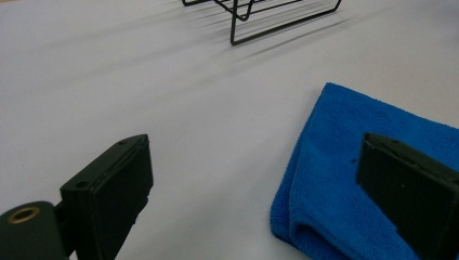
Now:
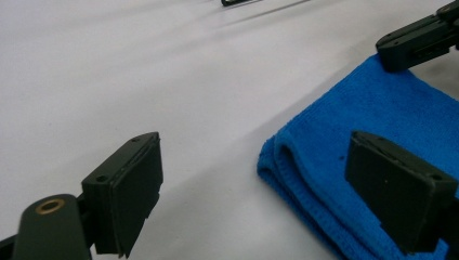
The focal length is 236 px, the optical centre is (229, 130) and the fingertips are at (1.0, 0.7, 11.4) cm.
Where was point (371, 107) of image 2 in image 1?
[366, 118]
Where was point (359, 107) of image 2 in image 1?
[357, 117]
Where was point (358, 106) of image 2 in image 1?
[356, 116]
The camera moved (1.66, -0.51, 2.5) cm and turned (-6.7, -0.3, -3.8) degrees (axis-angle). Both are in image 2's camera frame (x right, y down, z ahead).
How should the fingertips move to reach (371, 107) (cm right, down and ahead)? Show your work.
Same point in image 1: (366, 118)
Lens distortion: small
Corrected for the turn = (366, 118) rotated by (6.7, 0.3, 3.8) degrees = (371, 99)
Shift in y = 99 - 107 = -8 px, too small to triangulate
Depth ~ 16.7 cm
Right of the camera = (x - centre x) * depth / focal length = (371 - 229) * 16.7 / 236 = 10.0 cm
Down from the camera = (y - centre y) * depth / focal length = (107 - 130) * 16.7 / 236 = -1.6 cm
From the fingertips = (right, down, depth) - fingertips = (10.0, -1.6, 16.7) - (1.0, 0.7, 11.4) = (9.0, -2.3, 5.3) cm
Would the fingertips close on that exact spot? no
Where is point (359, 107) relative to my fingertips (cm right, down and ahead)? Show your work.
Same point in image 1: (357, 117)
Lens distortion: small
Corrected for the turn = (357, 117) rotated by (6.7, 0.3, 3.8) degrees = (362, 98)
Shift in y = 98 - 107 = -9 px, too small to triangulate
Depth ~ 16.5 cm
Right of the camera = (x - centre x) * depth / focal length = (359 - 229) * 16.5 / 236 = 9.1 cm
Down from the camera = (y - centre y) * depth / focal length = (107 - 130) * 16.5 / 236 = -1.6 cm
From the fingertips = (right, down, depth) - fingertips = (9.1, -1.6, 16.5) - (1.0, 0.7, 11.4) = (8.1, -2.3, 5.1) cm
Would the fingertips close on that exact spot? no
